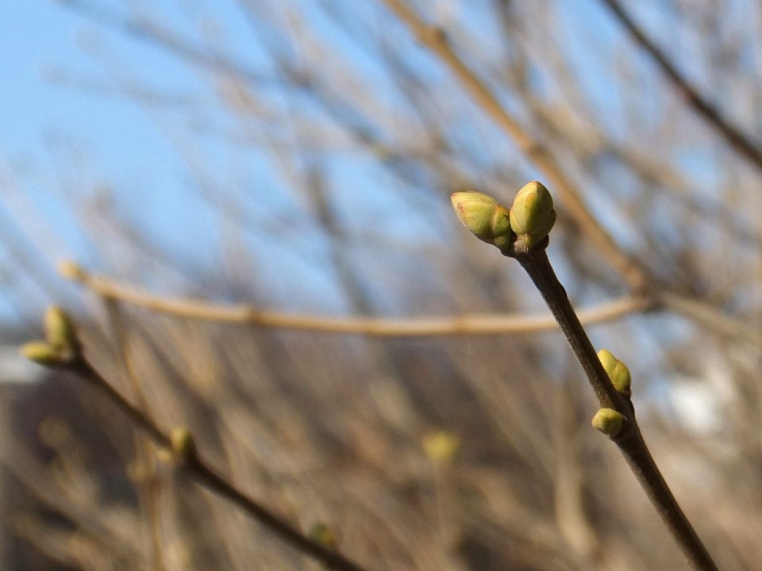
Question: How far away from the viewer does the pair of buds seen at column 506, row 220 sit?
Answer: 179mm

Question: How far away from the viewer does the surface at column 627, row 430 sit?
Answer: 196mm

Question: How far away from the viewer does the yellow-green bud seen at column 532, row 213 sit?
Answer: 175mm

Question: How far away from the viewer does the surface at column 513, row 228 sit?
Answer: 177mm

